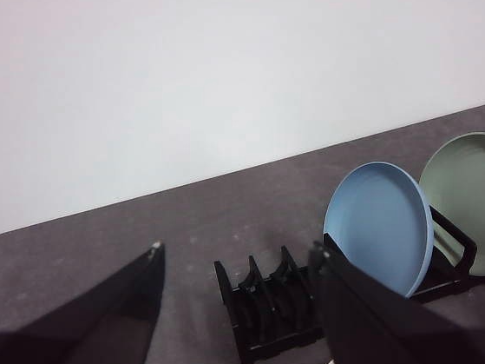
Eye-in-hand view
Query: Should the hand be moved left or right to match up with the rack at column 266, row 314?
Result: Right
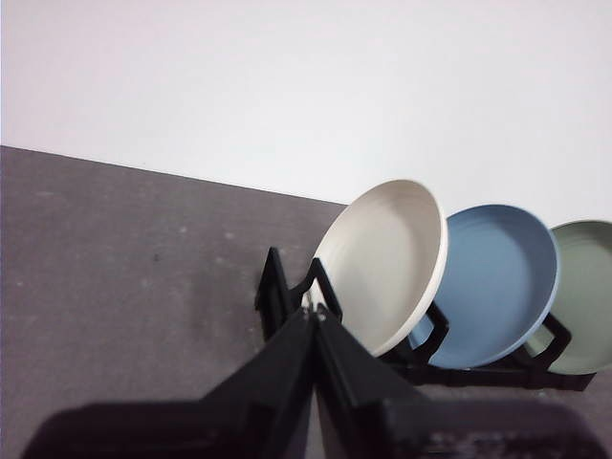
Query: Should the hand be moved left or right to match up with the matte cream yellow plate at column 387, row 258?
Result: Right
